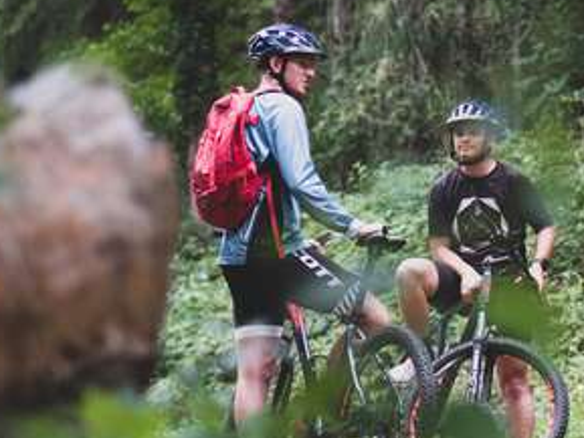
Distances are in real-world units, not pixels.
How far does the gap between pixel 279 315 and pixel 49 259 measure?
15.7ft

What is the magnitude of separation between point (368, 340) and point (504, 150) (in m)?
8.58

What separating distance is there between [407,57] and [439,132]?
4.47 ft

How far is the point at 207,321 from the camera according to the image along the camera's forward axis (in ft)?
10.9

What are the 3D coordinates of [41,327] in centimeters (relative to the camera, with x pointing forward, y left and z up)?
(273, 40, -17)

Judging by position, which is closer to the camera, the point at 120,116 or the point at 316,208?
the point at 120,116

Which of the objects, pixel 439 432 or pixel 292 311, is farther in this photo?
pixel 292 311

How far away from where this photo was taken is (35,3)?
24153mm

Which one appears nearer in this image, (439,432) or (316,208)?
(439,432)

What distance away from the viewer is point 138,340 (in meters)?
3.03

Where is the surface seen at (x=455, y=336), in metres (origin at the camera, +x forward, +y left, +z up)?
(11.19, -1.09, -0.78)

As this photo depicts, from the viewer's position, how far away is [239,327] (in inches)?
292

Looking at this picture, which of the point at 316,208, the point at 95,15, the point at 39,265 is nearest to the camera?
the point at 39,265

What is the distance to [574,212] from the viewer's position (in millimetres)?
2775

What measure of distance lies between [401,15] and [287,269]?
13.4m

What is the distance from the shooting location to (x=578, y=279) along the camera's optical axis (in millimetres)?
13366

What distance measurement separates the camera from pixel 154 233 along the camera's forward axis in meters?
2.99

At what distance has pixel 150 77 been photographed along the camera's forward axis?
73.5ft

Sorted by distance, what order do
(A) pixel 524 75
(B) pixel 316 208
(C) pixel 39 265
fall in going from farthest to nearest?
(A) pixel 524 75, (B) pixel 316 208, (C) pixel 39 265

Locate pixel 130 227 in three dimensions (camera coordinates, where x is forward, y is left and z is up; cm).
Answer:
(291, 27, -1)

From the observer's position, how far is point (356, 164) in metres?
18.9

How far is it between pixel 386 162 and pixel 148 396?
15018 mm

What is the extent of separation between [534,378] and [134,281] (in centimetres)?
724
